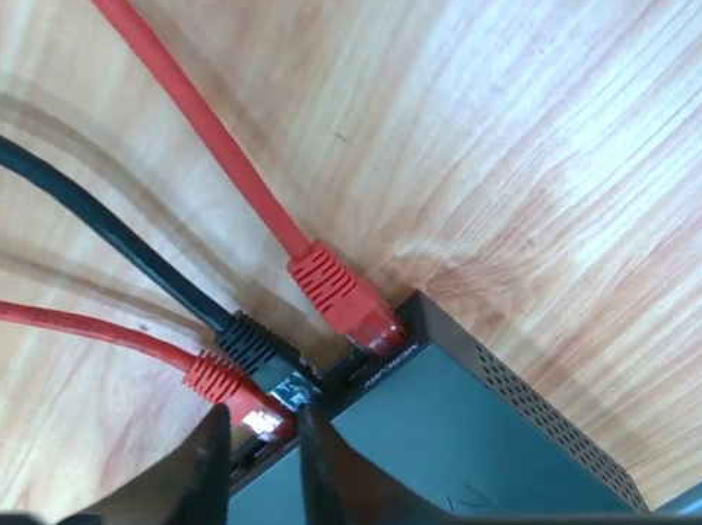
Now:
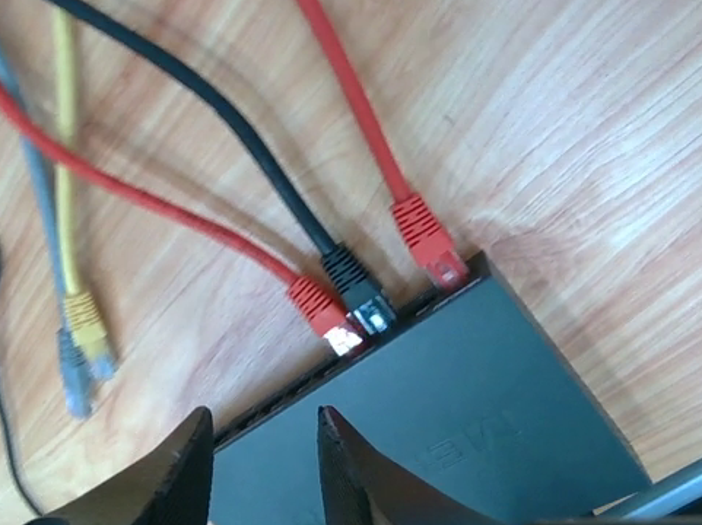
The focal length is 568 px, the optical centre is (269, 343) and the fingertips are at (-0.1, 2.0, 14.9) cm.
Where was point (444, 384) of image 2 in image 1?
[396, 463]
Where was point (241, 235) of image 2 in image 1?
[112, 320]
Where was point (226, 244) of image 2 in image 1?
[94, 337]
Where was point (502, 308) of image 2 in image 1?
[451, 374]
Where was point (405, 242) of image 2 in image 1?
[315, 307]
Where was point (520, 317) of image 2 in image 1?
[475, 383]
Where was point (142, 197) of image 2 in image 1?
out of view
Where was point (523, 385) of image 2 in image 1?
[491, 454]
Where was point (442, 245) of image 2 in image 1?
[363, 305]
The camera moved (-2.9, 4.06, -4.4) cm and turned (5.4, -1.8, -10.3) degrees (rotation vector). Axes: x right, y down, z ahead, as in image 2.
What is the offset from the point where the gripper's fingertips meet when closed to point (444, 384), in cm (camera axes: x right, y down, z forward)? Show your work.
Same point in image 1: (396, 463)
Lens distortion: small
Corrected for the turn = (396, 463) rotated by (-5.4, 1.8, 10.3) degrees = (389, 544)
Parallax in y = 544 - 384 = 160 px
Pixels from centre = 544 - 343 = 201 px
Depth = (focal length × move down - pixels from centre × move ahead) / parallax = (568 × 4.06 - 201 × (-4.4)) / 160 = (2306.08 - (-884.4)) / 160 = 3190.48 / 160 = 19.9 cm
Right of the camera = (x - centre x) × depth / focal length = (444 - 269) × 19.9 / 568 = 6.1 cm
Down from the camera = (y - centre y) × depth / focal length = (384 - 343) × 19.9 / 568 = 1.4 cm
Offset = (right, down, depth) - fingertips = (6.1, 1.4, 19.9) - (-0.1, 2.0, 14.9) = (6.2, -0.6, 5.0) cm
Between the fingers? no
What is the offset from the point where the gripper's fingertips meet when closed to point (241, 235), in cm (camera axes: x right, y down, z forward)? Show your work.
Same point in image 1: (112, 320)
Lens distortion: small
Corrected for the turn = (112, 320) rotated by (-5.4, 1.8, 10.3) degrees = (133, 347)
Parallax in y = 347 - 235 = 112 px
Pixels from centre = 347 - 343 = 4 px
Depth = (focal length × move down - pixels from centre × move ahead) / parallax = (568 × 4.06 - 4 × (-4.4)) / 112 = (2306.08 - (-17.6)) / 112 = 2323.68 / 112 = 20.7 cm
Right of the camera = (x - centre x) × depth / focal length = (241 - 269) × 20.7 / 568 = -1.0 cm
Down from the camera = (y - centre y) × depth / focal length = (235 - 343) × 20.7 / 568 = -3.9 cm
Offset = (right, down, depth) - fingertips = (-1.0, -3.9, 20.7) - (-0.1, 2.0, 14.9) = (-0.9, -5.9, 5.8) cm
Between the fingers? no
